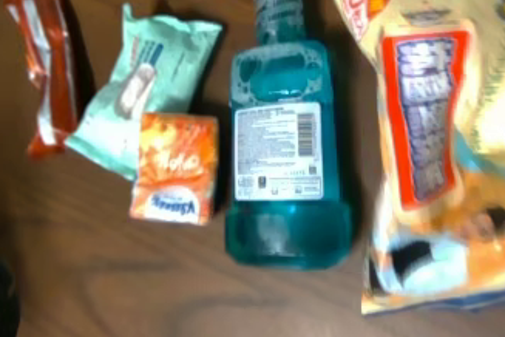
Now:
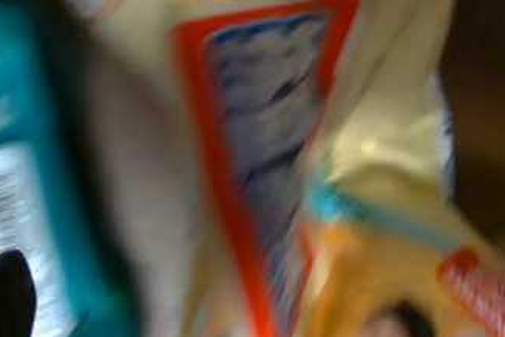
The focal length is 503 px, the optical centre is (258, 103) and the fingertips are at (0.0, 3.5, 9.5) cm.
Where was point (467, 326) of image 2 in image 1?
out of view
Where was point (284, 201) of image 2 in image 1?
[423, 122]
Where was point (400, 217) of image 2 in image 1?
out of view
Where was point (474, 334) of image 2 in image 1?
out of view
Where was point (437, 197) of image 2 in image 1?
out of view
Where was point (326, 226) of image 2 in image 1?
[469, 172]
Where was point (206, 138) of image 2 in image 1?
[390, 86]
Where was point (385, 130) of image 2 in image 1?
out of view
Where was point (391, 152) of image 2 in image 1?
out of view
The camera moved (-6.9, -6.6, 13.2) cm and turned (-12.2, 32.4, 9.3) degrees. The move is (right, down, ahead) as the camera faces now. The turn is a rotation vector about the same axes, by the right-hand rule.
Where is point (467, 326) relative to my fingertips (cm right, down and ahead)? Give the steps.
Match in image 1: out of view, so can't triangulate
Depth by eye ~ 13.3 cm
Right of the camera = (x - centre x) * depth / focal length = (467 - 258) * 13.3 / 503 = 5.5 cm
Down from the camera = (y - centre y) * depth / focal length = (326 - 103) * 13.3 / 503 = 5.9 cm
Offset = (right, down, depth) - fingertips = (5.5, 5.9, 13.3) - (0.0, 3.5, 9.5) = (5.5, 2.4, 3.8) cm
If I closed now, would that point be between the fingertips? no
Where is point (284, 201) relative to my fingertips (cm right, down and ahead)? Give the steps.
Match in image 1: (423, 122)
Lens distortion: small
Without the rotation = (423, 122) rotated by (12.2, -32.4, -9.3) degrees = (123, 9)
Disparity in y = 9 - 201 = -192 px
Pixels from centre = 9 - 103 = -94 px
Depth = (focal length * move down - pixels from centre * move ahead) / disparity = (503 * (-6.6) - (-94) * 13.2) / (-192) = (-3319.8 - (-1240.8)) / (-192) = -2079 / (-192) = 10.8 cm
Right of the camera = (x - centre x) * depth / focal length = (284 - 258) * 10.8 / 503 = 0.6 cm
Down from the camera = (y - centre y) * depth / focal length = (201 - 103) * 10.8 / 503 = 2.1 cm
Offset = (right, down, depth) - fingertips = (0.6, 2.1, 10.8) - (0.0, 3.5, 9.5) = (0.6, -1.4, 1.3) cm
If I closed now, would that point be between the fingertips? no
